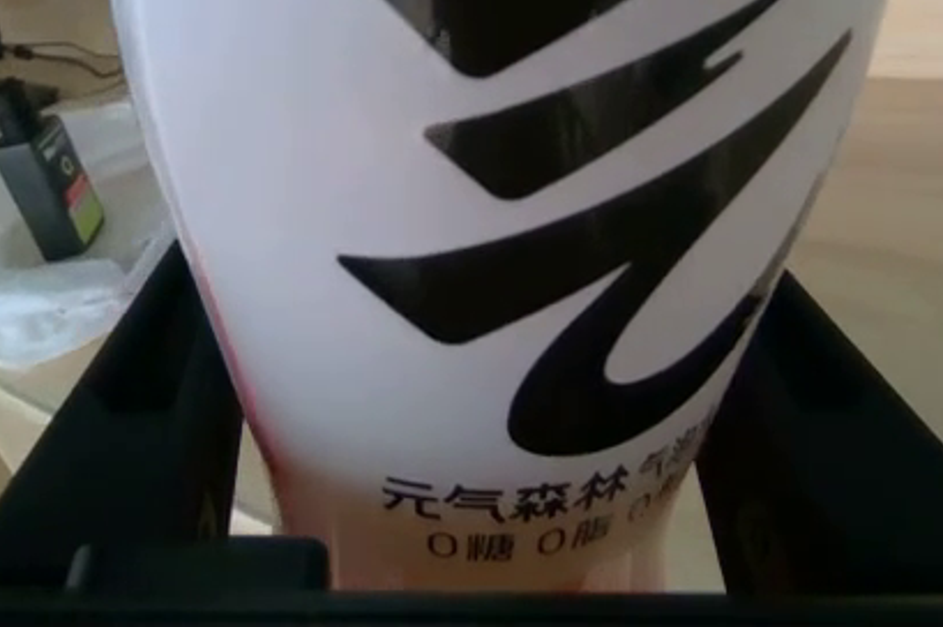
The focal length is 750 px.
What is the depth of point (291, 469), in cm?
8.5
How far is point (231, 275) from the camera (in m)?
0.071
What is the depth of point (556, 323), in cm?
6.6
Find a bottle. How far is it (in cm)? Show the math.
Position in the image: (38, 162)
Edges: (7, 183), (73, 150)
Size in the image = sqrt((73 - 7)^2 + (183 - 150)^2) = 74 px
Actual size ≈ 5.3 cm
Distance = focal length * actual size / size in the image = 750 * 5.3 / 74 = 53.7 cm
